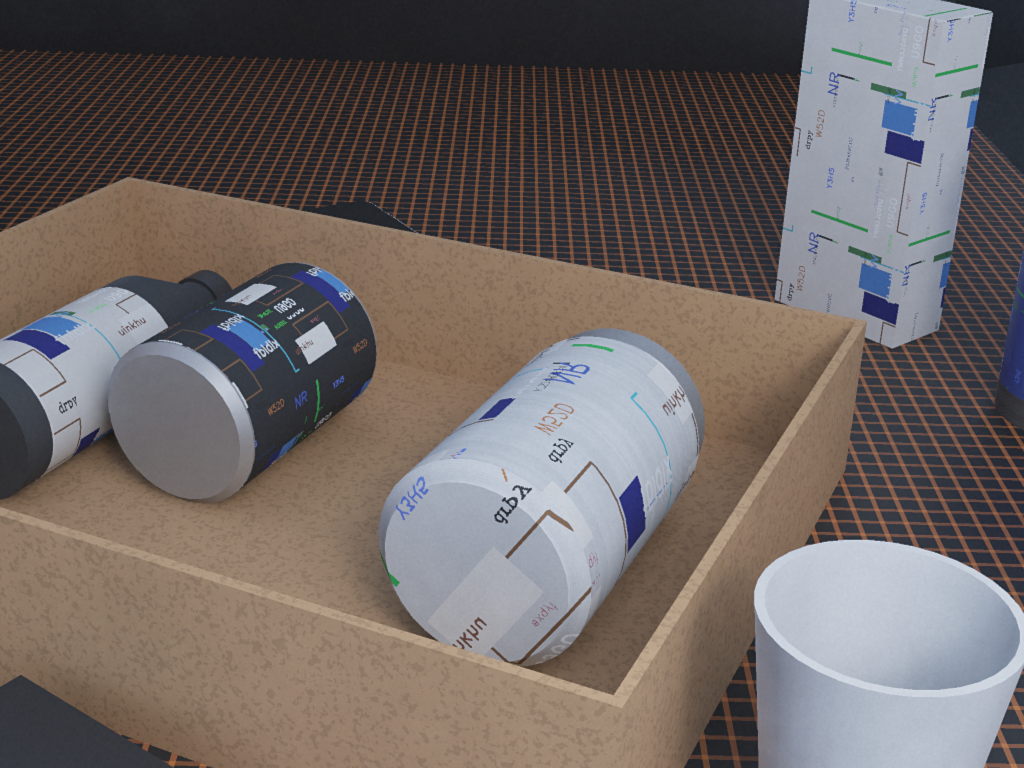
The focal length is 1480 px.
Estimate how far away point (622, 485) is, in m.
0.53
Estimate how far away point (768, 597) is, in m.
0.43
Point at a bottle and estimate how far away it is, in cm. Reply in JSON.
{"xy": [79, 368], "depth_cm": 63.8}
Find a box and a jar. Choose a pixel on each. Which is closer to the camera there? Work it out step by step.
Box: at (880, 160), depth ≈ 77.9 cm
Jar: at (543, 496), depth ≈ 49.8 cm
Comparison: 49.8 < 77.9
Closer: jar
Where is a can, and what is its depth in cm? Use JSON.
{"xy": [241, 381], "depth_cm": 60.3}
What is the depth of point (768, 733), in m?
0.42
